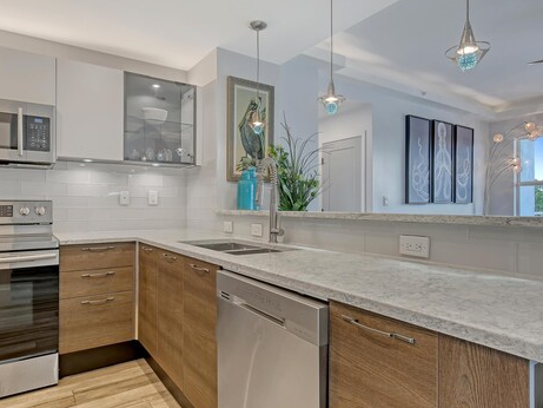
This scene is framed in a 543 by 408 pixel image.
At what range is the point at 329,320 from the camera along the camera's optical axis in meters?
1.00

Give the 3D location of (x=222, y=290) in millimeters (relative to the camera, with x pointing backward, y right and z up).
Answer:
(-1446, -203, -354)

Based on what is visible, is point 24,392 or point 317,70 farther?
point 317,70

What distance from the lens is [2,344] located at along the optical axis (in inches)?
78.5

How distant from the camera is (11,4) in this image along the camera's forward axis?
2.14 meters

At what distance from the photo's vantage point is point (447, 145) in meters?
5.48

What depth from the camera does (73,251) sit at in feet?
7.28

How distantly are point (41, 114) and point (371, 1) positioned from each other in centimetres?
225

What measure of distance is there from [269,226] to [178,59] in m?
1.81

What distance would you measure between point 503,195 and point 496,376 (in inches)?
265

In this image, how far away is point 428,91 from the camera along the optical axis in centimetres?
488

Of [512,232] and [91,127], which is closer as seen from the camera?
[512,232]

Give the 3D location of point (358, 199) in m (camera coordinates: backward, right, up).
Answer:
(-4.59, 1.11, 0.05)

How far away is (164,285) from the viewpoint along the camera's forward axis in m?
2.03

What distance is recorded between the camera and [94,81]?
256 centimetres

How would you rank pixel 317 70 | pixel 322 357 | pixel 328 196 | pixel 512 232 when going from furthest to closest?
pixel 328 196 → pixel 317 70 → pixel 512 232 → pixel 322 357

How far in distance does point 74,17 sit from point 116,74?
45 cm

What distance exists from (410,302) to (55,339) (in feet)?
7.23

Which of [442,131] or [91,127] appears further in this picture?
[442,131]

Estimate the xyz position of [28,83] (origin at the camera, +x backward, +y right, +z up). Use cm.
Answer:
(-231, -162, 81)

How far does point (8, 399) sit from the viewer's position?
1980 millimetres

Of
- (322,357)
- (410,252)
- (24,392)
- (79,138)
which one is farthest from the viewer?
(79,138)

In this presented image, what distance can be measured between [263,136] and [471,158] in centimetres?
456
